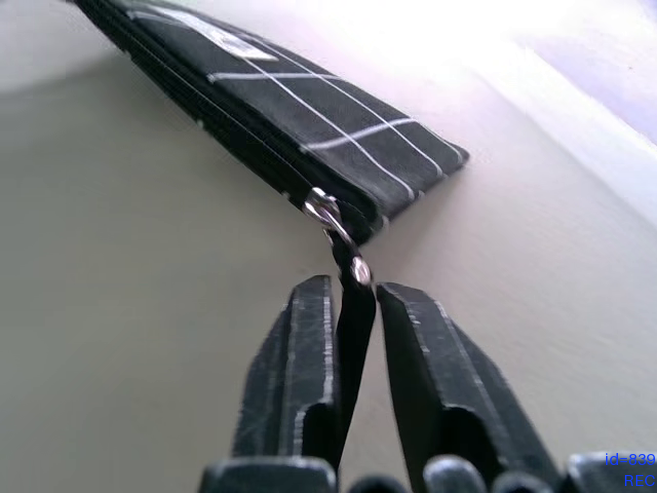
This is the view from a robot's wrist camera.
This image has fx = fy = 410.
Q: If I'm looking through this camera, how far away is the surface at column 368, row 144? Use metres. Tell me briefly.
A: It's 0.128 m away.
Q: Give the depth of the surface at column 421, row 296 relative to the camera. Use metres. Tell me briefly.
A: 0.082 m or so.
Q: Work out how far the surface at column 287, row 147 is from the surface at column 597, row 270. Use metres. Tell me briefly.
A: Looks like 0.139 m.
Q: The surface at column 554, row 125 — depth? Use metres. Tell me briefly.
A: Close to 0.215 m.
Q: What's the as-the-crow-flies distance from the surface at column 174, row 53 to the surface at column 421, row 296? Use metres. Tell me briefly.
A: Roughly 0.119 m.
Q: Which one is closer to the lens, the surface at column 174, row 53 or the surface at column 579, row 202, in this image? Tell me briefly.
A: The surface at column 174, row 53 sits closer.
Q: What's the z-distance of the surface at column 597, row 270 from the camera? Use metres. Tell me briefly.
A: Approximately 0.164 m.
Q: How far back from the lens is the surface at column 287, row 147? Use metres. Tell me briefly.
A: I'd estimate 0.106 m.
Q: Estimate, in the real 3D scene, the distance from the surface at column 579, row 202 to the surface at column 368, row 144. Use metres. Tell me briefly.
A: 0.118 m
